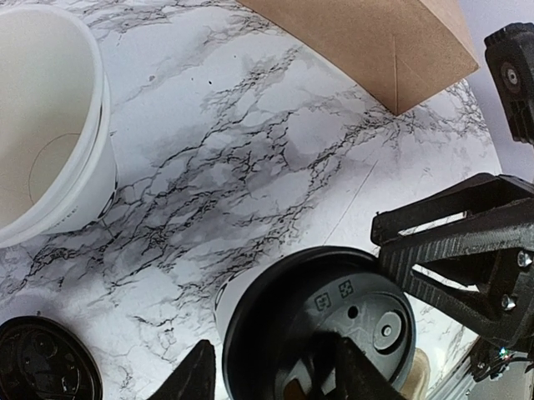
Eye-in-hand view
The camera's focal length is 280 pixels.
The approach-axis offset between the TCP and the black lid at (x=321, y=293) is 0.007 m.
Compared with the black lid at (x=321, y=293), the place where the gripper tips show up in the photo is lower.
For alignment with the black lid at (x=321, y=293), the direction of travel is right.
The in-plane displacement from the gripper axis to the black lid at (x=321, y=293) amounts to 0.015 m to the right and 0.023 m up.
